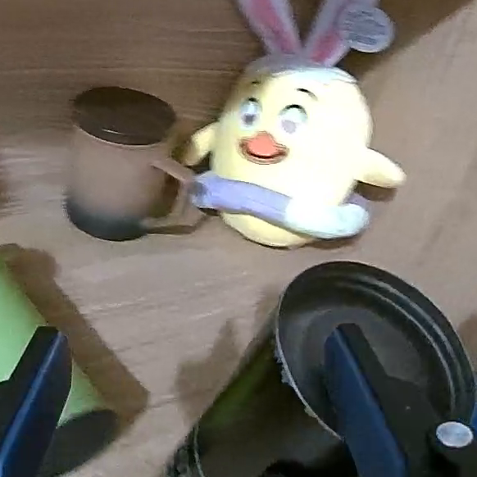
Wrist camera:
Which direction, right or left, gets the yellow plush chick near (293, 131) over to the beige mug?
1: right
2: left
2

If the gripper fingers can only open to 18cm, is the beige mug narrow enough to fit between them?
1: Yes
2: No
1

